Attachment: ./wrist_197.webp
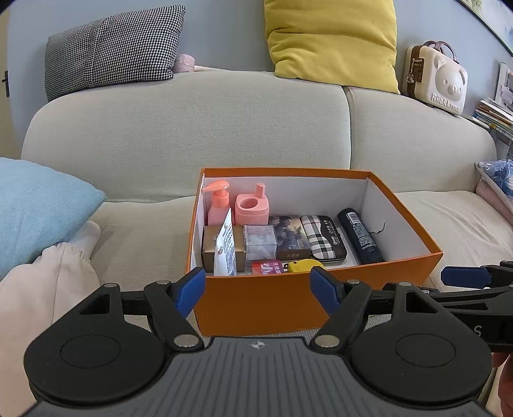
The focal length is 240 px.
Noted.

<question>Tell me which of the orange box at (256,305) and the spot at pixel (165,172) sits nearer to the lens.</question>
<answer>orange box at (256,305)</answer>
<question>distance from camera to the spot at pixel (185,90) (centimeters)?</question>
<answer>46.4</answer>
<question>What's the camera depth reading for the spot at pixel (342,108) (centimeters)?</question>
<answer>50.8</answer>
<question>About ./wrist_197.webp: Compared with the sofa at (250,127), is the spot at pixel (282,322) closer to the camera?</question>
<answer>Yes</answer>
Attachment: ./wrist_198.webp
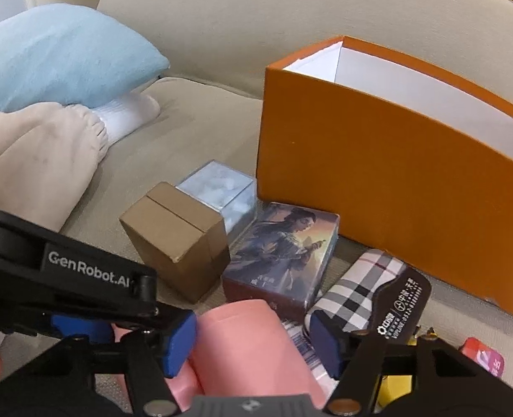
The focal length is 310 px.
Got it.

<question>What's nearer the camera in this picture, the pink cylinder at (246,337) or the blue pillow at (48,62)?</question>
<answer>pink cylinder</answer>
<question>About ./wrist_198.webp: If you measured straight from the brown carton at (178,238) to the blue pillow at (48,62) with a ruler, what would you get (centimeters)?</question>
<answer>28.7</answer>
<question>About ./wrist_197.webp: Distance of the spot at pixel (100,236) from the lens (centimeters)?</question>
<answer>38.7</answer>
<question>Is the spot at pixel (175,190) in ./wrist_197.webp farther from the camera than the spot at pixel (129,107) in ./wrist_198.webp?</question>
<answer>Yes</answer>
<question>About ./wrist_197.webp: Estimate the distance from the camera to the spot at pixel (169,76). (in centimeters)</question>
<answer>46.1</answer>
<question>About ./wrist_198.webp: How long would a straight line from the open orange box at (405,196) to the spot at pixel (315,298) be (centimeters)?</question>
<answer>9.4</answer>
